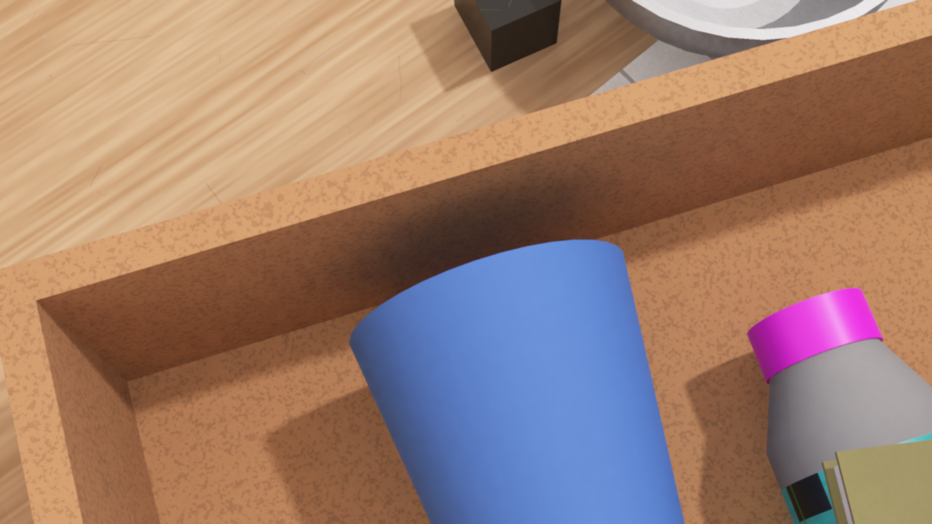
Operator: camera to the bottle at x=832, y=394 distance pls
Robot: 29.0cm
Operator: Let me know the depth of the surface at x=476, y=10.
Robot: 35.0cm
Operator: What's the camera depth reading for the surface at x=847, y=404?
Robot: 28.6cm
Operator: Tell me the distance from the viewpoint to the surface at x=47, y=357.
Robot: 26.1cm
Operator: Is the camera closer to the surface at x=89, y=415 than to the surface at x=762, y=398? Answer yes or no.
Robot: yes
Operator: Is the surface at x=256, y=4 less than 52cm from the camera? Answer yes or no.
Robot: yes
